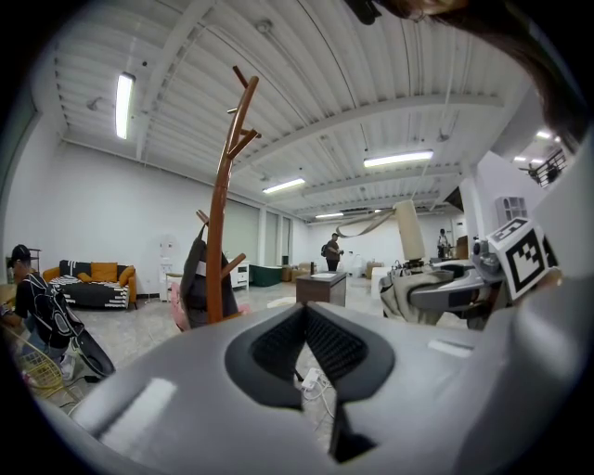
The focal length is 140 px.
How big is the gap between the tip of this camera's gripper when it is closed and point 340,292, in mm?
1941

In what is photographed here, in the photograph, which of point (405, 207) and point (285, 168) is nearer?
point (405, 207)

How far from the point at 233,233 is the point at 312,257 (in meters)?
3.336

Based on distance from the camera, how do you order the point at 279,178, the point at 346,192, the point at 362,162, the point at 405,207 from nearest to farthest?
the point at 405,207, the point at 362,162, the point at 279,178, the point at 346,192

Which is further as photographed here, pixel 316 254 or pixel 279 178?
pixel 316 254

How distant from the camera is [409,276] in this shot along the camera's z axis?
0.151 metres

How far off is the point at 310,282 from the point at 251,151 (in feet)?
8.016

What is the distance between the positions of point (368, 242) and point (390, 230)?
929mm

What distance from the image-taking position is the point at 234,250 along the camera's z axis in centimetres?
368.5

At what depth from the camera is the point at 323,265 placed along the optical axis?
5452 mm

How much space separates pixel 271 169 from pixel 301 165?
0.670 metres

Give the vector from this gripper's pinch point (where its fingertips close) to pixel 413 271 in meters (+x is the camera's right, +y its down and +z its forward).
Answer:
(0.147, -0.004, 0.047)

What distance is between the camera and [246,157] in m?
2.442

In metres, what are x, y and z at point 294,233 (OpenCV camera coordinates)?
(-0.197, -0.070, 5.183)

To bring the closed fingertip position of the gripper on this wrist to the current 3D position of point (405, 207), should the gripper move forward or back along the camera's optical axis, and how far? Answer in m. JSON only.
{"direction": "forward", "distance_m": 0.072}

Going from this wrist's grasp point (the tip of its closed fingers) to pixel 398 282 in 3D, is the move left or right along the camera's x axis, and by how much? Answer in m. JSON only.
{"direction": "right", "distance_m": 0.119}

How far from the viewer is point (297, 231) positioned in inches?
208.40

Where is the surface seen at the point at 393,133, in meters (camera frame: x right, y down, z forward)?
(1.463, -1.611, 1.663)

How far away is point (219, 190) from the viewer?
28.0 cm

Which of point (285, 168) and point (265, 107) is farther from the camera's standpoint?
point (285, 168)

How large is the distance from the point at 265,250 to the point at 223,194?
454.4 cm

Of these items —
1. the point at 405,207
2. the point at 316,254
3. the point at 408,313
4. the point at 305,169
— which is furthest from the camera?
the point at 316,254

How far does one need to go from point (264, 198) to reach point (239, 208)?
0.914 meters

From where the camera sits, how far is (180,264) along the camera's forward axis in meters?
2.442

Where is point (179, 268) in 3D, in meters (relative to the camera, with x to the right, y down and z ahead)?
(-2.588, 0.721, 2.417)

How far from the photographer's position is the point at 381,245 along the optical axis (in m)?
4.846

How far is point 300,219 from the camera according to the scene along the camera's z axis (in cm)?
541.9
